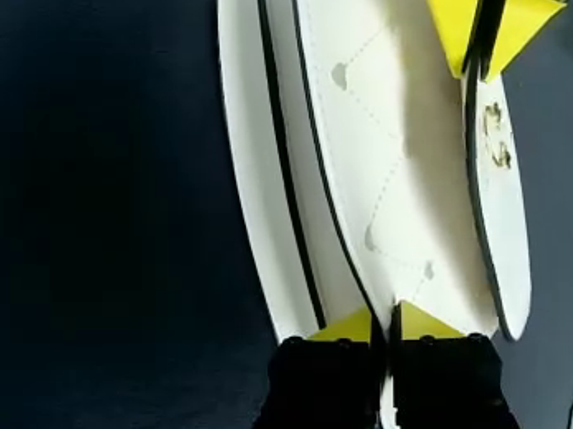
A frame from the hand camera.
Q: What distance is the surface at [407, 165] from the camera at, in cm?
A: Looking through the camera, the surface at [407, 165] is about 10.9 centimeters away.
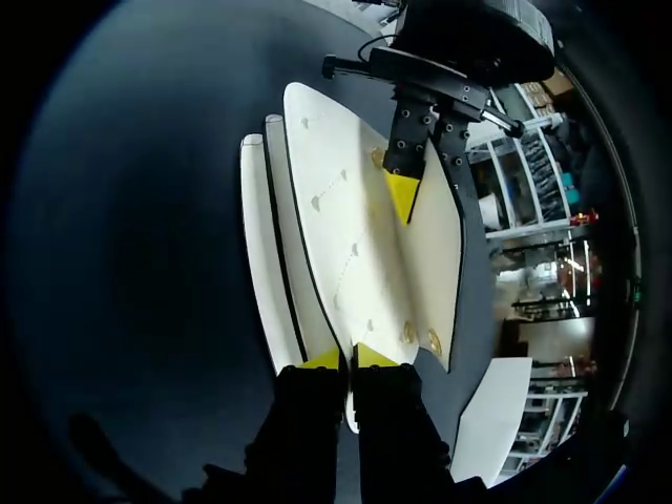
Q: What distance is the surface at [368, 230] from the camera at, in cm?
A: Looking through the camera, the surface at [368, 230] is about 13.6 centimeters away.
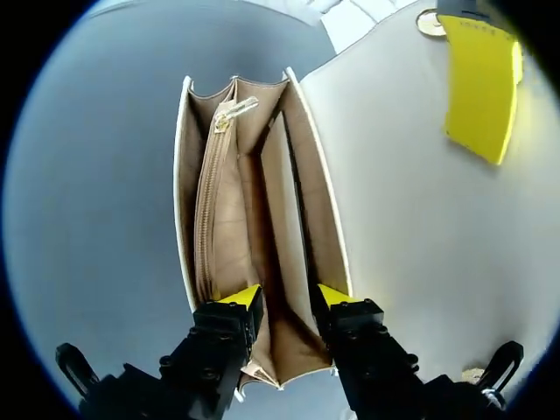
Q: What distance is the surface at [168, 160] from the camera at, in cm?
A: Looking through the camera, the surface at [168, 160] is about 15.9 centimeters away.
